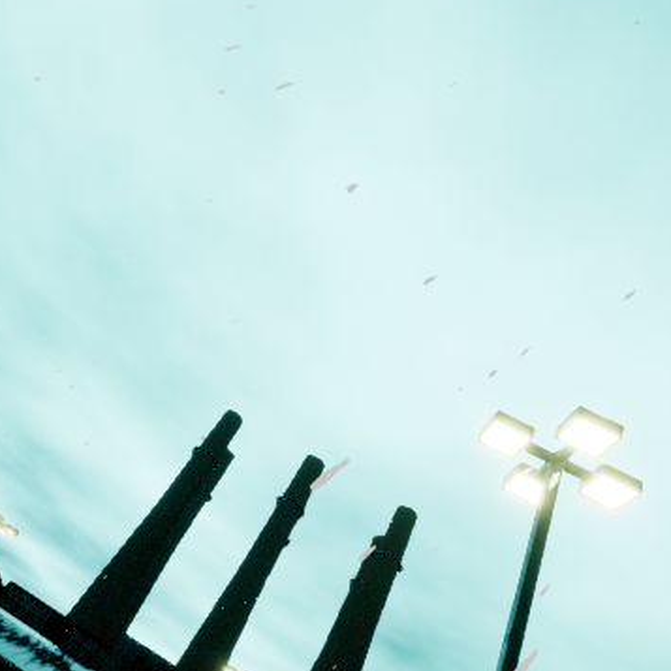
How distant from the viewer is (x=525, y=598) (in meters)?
8.49

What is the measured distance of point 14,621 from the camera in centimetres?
4000

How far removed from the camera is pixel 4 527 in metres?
29.5

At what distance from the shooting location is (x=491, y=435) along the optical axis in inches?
411

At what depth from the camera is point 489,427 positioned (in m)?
10.3

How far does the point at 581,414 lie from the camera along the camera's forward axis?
9.48 metres

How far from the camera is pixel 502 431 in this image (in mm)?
10282
